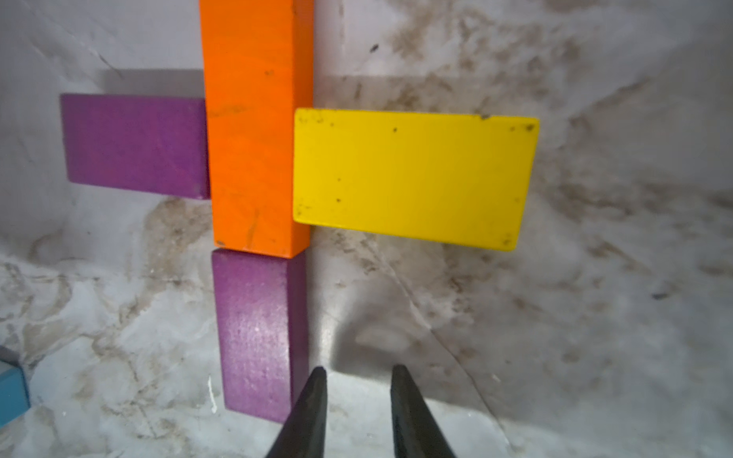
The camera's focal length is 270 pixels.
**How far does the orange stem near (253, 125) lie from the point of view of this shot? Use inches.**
Close to 3.0 in.

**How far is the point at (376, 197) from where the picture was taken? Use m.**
Maybe 0.073 m.

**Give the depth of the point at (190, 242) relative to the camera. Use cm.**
10.5 cm, roughly.

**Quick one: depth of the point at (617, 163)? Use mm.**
The point at (617, 163) sits about 71 mm away.

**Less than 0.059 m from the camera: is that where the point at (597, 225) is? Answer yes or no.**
no

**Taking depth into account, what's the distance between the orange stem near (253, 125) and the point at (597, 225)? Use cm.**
That's roughly 10.0 cm.

